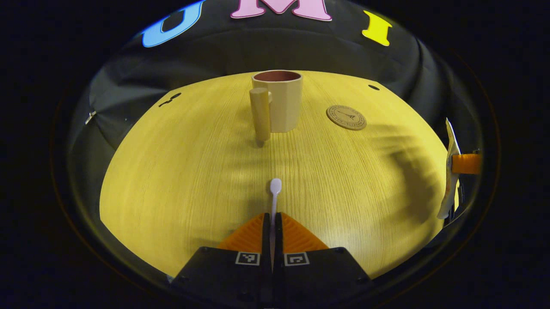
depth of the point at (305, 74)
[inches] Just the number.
17.2
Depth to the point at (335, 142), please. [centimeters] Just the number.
21.6
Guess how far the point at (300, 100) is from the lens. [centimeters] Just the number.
19.9
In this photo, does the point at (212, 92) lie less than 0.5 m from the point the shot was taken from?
Yes
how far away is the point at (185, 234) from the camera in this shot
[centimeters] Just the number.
12.8
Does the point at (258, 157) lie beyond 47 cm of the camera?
No
